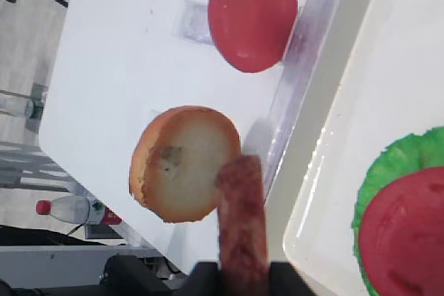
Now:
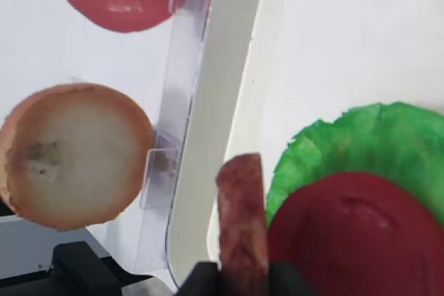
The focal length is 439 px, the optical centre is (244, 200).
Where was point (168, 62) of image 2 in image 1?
[259, 101]
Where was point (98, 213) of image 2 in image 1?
[192, 212]
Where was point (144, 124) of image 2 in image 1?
[237, 145]
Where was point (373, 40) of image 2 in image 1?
[442, 88]
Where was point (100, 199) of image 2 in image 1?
[197, 200]
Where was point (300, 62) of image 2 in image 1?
[381, 102]
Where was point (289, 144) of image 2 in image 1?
[382, 153]
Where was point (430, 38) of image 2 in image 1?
out of view
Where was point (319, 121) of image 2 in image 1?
[411, 134]
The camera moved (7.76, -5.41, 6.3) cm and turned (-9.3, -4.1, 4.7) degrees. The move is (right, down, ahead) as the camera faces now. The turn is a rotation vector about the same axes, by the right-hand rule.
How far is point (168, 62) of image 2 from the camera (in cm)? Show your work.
In image 1: (259, 101)
Lens distortion: small
Corrected for the turn = (259, 101) rotated by (9.3, 4.1, -4.7) degrees = (281, 20)
Shift in x = 281 - 168 = 113 px
Pixels from centre = 281 - 244 = 37 px
Depth = (focal length * move right - pixels from centre * move ahead) / shift = (439 * 7.76 - 37 * 6.3) / 113 = (3406.64 - 233.1) / 113 = 3173.54 / 113 = 28.1 cm
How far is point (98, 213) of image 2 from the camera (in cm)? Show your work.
In image 1: (192, 212)
Lens distortion: small
Corrected for the turn = (192, 212) rotated by (9.3, 4.1, -4.7) degrees = (222, 144)
Shift in x = 222 - 98 = 124 px
Pixels from centre = 222 - 244 = -22 px
Depth = (focal length * move right - pixels from centre * move ahead) / shift = (439 * 7.76 - (-22) * 6.3) / 124 = (3406.64 - (-138.6)) / 124 = 3545.24 / 124 = 28.6 cm
